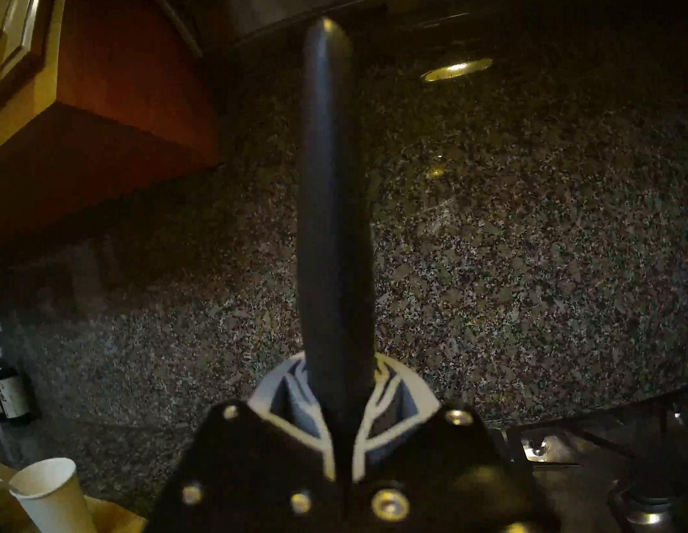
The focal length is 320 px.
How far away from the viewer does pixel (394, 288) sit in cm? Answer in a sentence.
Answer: I'd estimate 45 centimeters.
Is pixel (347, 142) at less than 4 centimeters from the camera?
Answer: No
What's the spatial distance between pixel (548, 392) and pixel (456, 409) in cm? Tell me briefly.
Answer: approx 45 centimeters
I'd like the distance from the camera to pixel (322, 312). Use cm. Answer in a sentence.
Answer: It's about 8 centimeters away.
